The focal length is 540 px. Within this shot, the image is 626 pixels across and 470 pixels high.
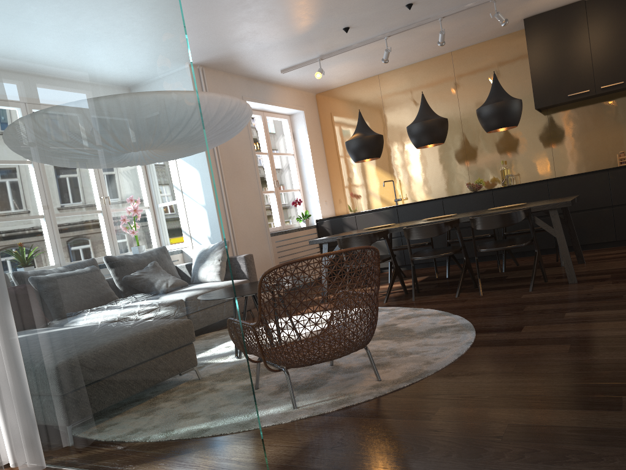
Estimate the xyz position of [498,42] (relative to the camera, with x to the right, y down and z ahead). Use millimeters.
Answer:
(2386, -2474, 7194)

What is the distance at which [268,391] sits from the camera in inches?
113

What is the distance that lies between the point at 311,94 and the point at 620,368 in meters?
6.82

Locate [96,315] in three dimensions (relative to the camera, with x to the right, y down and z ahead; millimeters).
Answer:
(-827, 306, 2055)

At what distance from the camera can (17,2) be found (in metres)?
2.06

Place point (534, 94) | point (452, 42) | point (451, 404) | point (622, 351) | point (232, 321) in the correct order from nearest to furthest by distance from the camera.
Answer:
1. point (232, 321)
2. point (451, 404)
3. point (622, 351)
4. point (534, 94)
5. point (452, 42)

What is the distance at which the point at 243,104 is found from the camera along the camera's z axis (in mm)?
3256

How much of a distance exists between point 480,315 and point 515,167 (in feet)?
13.0

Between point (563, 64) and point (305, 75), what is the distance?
3.15m

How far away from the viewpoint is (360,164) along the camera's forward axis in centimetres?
831

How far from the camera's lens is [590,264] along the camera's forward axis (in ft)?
17.3

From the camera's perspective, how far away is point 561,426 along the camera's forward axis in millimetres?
1890

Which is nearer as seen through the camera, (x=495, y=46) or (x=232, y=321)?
(x=232, y=321)

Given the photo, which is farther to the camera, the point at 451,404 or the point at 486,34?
the point at 486,34

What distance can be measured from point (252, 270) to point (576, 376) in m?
3.72

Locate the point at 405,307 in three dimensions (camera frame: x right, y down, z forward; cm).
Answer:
(81, 63, 469)

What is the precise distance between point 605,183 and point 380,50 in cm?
305

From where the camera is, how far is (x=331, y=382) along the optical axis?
9.32ft

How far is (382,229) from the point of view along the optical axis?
526 cm

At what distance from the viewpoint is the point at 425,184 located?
309 inches

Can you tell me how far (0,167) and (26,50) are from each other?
1.60 ft

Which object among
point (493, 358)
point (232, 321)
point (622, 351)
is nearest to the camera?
point (232, 321)

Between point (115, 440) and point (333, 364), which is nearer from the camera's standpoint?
point (115, 440)
